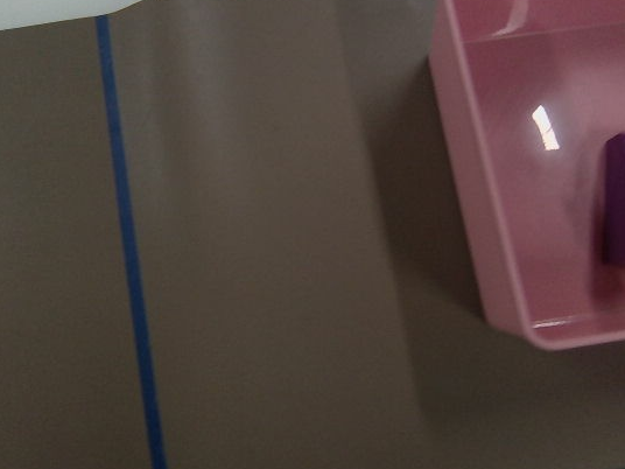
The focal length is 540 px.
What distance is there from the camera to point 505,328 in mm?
322

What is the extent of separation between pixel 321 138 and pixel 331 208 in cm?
5.4

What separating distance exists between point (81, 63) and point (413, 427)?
36.4 cm

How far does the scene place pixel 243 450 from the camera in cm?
36.7

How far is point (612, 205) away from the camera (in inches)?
14.79

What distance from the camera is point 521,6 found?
1.288ft

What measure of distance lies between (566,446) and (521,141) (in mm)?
215

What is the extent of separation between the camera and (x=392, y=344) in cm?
37.4

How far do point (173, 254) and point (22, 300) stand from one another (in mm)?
111

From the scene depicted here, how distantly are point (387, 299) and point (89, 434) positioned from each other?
0.23 metres

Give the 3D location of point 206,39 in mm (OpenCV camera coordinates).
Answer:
(-81, -150, 423)

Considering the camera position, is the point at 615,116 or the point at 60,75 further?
the point at 60,75

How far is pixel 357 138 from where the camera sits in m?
0.40

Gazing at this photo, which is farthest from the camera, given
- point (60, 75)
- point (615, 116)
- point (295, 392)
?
point (60, 75)

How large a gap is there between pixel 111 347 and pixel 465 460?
25.6 cm

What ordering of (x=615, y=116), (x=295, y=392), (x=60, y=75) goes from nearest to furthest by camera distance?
(x=295, y=392)
(x=615, y=116)
(x=60, y=75)

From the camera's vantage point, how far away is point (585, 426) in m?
0.36

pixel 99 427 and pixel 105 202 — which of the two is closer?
pixel 99 427

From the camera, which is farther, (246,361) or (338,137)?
(338,137)

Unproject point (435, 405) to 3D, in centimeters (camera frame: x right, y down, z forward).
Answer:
(8.4, 11.7, 36.6)

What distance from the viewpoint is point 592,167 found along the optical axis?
15.35 inches

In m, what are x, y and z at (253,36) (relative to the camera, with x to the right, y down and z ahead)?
(-0.045, -0.152, 0.423)

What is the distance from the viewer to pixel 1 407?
1.247 feet
